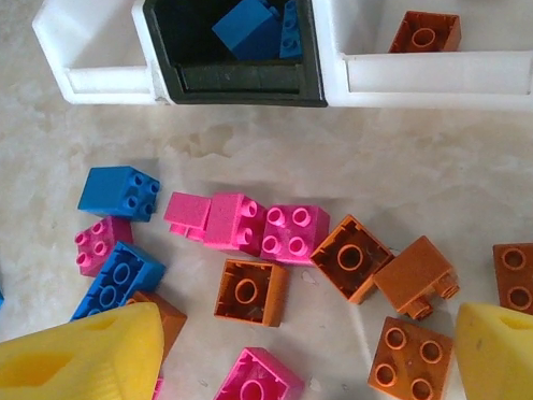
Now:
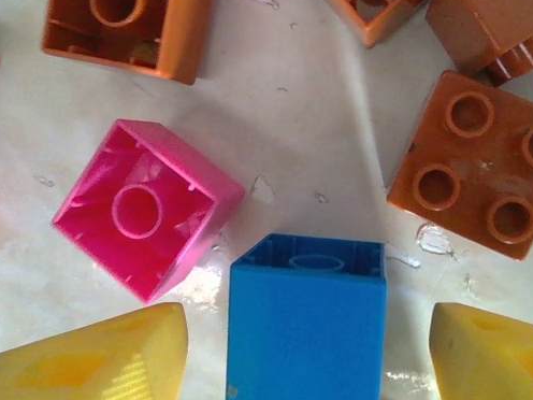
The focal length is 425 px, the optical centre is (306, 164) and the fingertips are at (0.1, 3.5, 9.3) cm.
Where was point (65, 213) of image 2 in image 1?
[218, 396]
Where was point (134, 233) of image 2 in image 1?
out of view
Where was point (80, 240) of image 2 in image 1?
out of view
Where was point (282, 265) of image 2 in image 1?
out of view
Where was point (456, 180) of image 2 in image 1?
[393, 370]
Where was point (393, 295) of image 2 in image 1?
out of view
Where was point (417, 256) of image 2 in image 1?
out of view
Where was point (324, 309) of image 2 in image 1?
out of view
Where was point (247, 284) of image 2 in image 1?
out of view
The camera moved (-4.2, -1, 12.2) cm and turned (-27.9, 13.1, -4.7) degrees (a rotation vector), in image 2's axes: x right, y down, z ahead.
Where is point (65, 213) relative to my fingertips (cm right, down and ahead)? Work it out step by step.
Same point in image 1: (218, 396)
Lens distortion: small
Without the rotation = (218, 396) rotated by (27.9, -13.1, 4.7) degrees = (117, 165)
Shift in x = 117 - 65 = 52 px
Pixels from centre = 117 - 306 = -189 px
Depth = (focal length · move right - pixels from centre · move ahead) / shift = (425 · (-4.2) - (-189) · 12.2) / 52 = (-1785 - (-2305.8)) / 52 = 520.8 / 52 = 10.0 cm
Right of the camera = (x - centre x) · depth / focal length = (65 - 306) · 10.0 / 425 = -5.7 cm
Down from the camera = (y - centre y) · depth / focal length = (213 - 164) · 10.0 / 425 = 1.2 cm
From the fingertips = (right, down, depth) - fingertips = (-5.7, 1.2, 10.0) - (0.1, 3.5, 9.3) = (-5.8, -2.3, 0.7) cm
Is that point where the fingertips would close? no
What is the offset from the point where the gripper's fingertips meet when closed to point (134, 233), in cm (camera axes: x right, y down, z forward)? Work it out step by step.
Same point in image 1: out of view, so can't triangulate
Depth ≈ 9.9 cm
Right of the camera = (x - centre x) · depth / focal length = (134 - 306) · 9.9 / 425 = -4.0 cm
Down from the camera = (y - centre y) · depth / focal length = (233 - 164) · 9.9 / 425 = 1.6 cm
From the fingertips = (right, down, depth) - fingertips = (-4.0, 1.6, 9.9) - (0.1, 3.5, 9.3) = (-4.1, -1.9, 0.6) cm
Is that point where the fingertips would close? maybe
